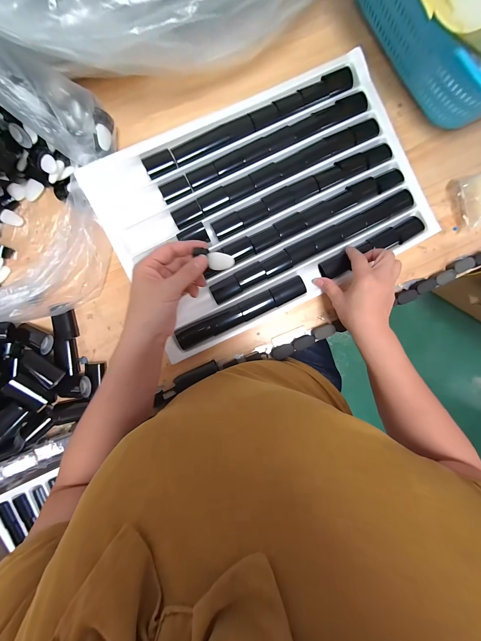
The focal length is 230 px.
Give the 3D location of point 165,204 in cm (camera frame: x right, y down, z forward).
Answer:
(-12.2, -18.7, 37.8)

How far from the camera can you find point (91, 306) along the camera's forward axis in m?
0.392

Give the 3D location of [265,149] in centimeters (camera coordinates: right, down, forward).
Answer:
(4.1, -28.1, 38.5)

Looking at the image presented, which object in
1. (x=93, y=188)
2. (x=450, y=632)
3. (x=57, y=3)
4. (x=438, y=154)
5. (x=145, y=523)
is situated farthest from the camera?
(x=438, y=154)

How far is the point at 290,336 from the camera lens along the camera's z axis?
40.9 centimetres

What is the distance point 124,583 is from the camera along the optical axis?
12.3cm

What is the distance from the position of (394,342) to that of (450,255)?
9.32 inches

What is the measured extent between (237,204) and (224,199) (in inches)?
0.85

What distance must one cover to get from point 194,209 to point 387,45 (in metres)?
0.428

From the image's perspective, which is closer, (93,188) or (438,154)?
(93,188)

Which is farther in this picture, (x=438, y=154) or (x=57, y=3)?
(x=438, y=154)

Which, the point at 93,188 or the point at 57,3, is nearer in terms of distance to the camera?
the point at 57,3

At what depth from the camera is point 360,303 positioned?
0.331 metres

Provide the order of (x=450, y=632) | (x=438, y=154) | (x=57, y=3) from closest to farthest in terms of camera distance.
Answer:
(x=450, y=632) < (x=57, y=3) < (x=438, y=154)

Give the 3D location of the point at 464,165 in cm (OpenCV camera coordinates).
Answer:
(40.8, -28.2, 42.6)

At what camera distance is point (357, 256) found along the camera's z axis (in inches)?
14.07

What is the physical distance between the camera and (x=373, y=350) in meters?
0.326

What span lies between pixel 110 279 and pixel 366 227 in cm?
44.1

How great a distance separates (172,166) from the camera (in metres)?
0.379

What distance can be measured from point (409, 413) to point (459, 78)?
1.567ft

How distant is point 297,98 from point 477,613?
0.576m

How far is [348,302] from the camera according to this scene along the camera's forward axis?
1.117ft

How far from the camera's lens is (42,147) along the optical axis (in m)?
0.338
